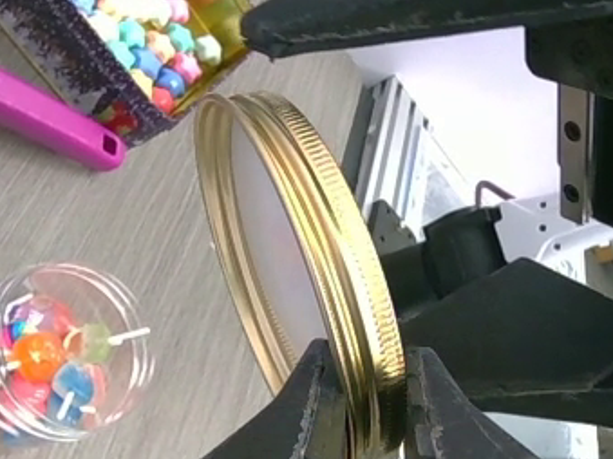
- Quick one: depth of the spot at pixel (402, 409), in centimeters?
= 12.1
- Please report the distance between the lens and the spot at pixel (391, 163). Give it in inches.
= 30.5
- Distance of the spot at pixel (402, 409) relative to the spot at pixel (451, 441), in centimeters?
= 3.5
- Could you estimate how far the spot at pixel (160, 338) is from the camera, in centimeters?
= 45.3
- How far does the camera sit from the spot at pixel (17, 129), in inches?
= 16.0
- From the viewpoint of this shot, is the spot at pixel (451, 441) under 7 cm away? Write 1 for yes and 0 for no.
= 0
